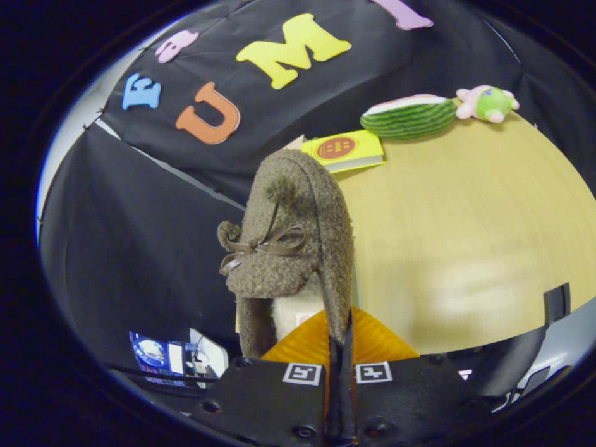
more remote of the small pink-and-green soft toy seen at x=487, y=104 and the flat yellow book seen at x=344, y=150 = the flat yellow book
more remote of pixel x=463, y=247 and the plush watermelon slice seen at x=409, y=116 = the plush watermelon slice seen at x=409, y=116
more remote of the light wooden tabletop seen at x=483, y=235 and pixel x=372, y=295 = pixel x=372, y=295
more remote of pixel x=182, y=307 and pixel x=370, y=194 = pixel x=182, y=307
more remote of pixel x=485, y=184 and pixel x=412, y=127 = pixel x=412, y=127
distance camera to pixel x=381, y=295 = 373 millimetres
